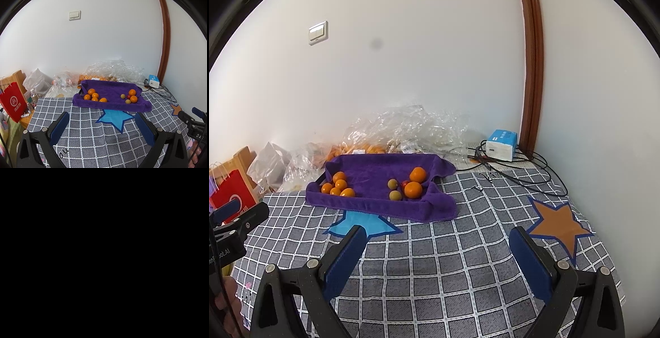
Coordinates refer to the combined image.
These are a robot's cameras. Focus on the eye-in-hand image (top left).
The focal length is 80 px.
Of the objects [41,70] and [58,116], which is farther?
[41,70]

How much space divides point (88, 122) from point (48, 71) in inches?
23.04

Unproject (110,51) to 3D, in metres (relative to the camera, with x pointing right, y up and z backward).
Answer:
(0.067, 0.286, -0.555)

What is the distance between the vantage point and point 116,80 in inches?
20.90

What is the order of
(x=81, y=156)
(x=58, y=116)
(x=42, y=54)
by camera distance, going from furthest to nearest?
1. (x=42, y=54)
2. (x=58, y=116)
3. (x=81, y=156)

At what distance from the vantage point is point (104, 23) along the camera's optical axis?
441 millimetres

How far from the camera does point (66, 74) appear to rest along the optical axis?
47.3cm

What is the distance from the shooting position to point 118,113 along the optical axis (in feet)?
1.107

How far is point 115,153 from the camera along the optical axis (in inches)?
7.31

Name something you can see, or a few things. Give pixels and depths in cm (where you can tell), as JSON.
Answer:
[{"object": "purple towel-lined tray", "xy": [111, 89], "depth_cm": 49.2}, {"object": "red paper bag", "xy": [12, 102]}, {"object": "grey checked cloth", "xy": [84, 137], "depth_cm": 23.5}]

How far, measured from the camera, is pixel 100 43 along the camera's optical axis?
1.701 feet

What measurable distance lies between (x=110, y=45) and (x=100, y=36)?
0.102m

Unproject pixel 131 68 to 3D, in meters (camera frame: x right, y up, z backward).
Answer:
(0.215, 0.153, -0.545)

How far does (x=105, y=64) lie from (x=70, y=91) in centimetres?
31.1

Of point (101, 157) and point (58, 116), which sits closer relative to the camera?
point (101, 157)

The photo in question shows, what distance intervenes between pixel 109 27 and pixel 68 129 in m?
0.668

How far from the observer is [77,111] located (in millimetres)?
338

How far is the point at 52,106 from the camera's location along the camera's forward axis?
1.097 ft
